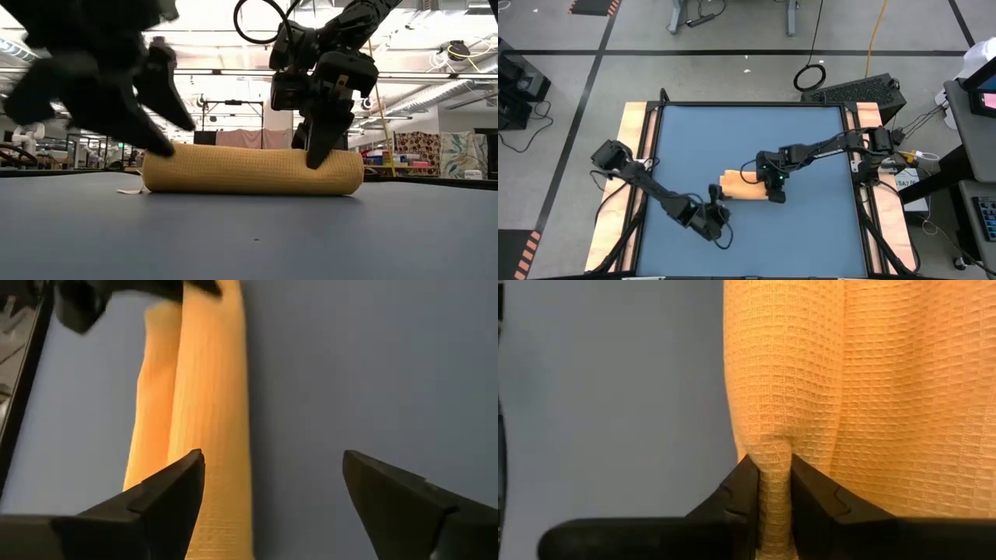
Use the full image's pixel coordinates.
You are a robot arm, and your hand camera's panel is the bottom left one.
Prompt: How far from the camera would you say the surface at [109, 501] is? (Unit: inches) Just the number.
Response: 2.5

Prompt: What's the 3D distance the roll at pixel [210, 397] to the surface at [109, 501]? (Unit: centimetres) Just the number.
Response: 11.4

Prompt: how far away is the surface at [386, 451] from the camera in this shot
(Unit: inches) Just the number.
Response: 5.5

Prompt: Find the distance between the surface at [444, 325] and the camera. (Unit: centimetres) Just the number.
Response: 14.4

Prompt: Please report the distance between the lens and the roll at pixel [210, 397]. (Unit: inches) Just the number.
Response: 6.7

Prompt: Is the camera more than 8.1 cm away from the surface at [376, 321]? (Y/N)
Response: Y

